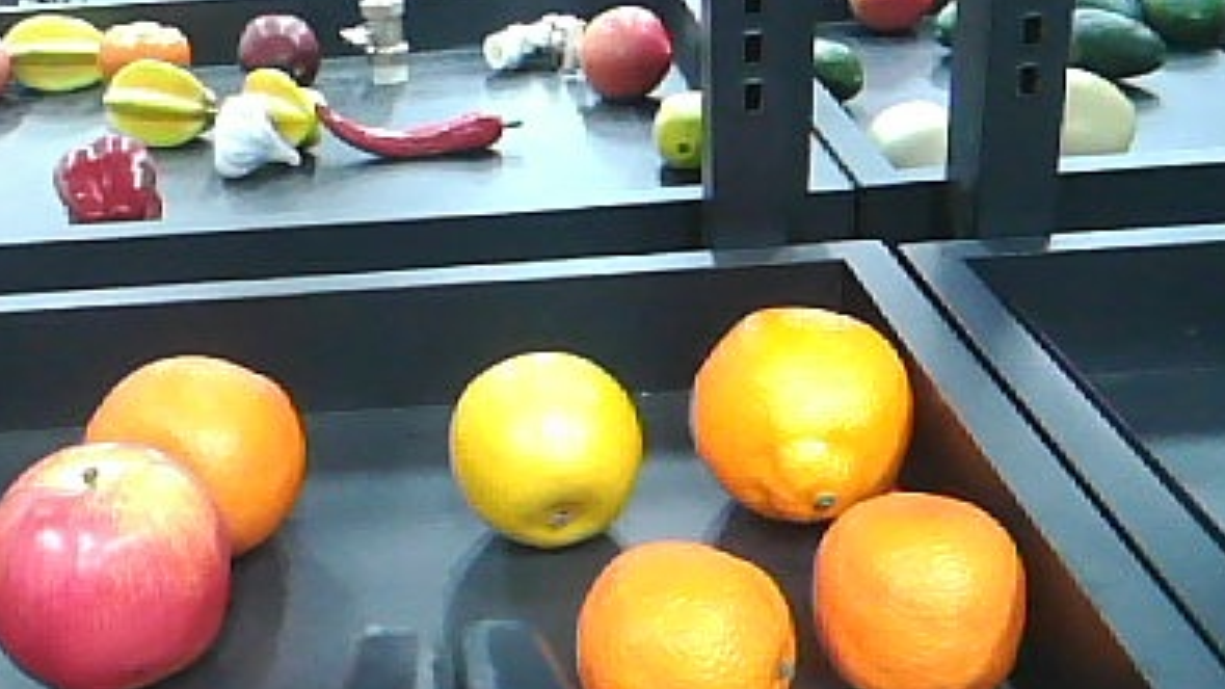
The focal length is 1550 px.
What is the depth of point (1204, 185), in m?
0.866
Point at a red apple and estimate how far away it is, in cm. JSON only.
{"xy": [107, 537], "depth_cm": 56.3}
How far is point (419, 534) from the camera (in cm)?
69.9
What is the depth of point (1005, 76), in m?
0.770
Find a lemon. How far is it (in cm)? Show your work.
Location: (543, 428)
Opposite edges: (545, 353), (545, 547)
Size in pixels = 547 - 353 = 194 px
True size: about 8.2 cm
Distance = focal length * true size / size in pixels = 1550 * 8.2 / 194 = 65.5 cm
